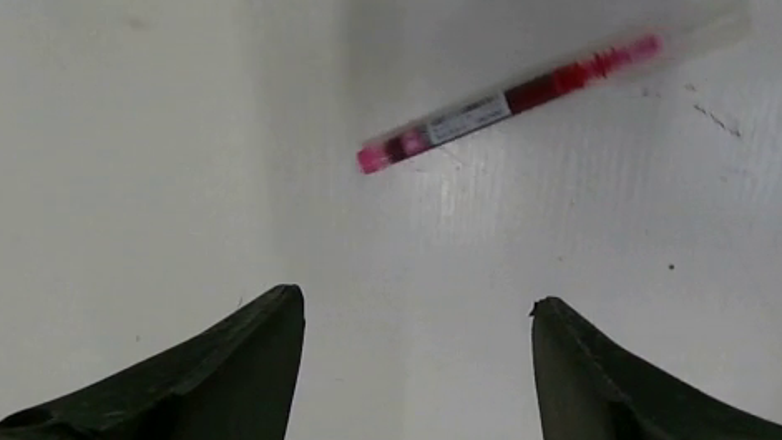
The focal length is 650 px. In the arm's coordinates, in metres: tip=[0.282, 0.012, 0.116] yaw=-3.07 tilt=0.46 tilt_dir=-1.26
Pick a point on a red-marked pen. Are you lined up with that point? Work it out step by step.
Red-marked pen: pixel (713, 22)
Going straight down, the gripper lands at: (460, 162)
Offset right in the image ≈ 0.084 m
Offset up in the image ≈ 0.052 m
Image right, in the arm's axes = (cos(yaw), sin(yaw)) = (cos(-3.07), sin(-3.07)) = (-0.997, -0.072)
Image up, in the arm's axes = (-sin(yaw), cos(yaw)) = (0.072, -0.997)
Move = offset right * image right + offset up * image up = 0.084 * (-0.997, -0.072) + 0.052 * (0.072, -0.997) = (-0.080, -0.058) m
Goal = tip + move = (0.282, 0.012) + (-0.080, -0.058) = (0.202, -0.046) m
Length of the move = sqrt((-0.080)^2 + (-0.058)^2) = 0.099 m
Lined up (within 0.02 m)? 0.099 >= 0.02, so no
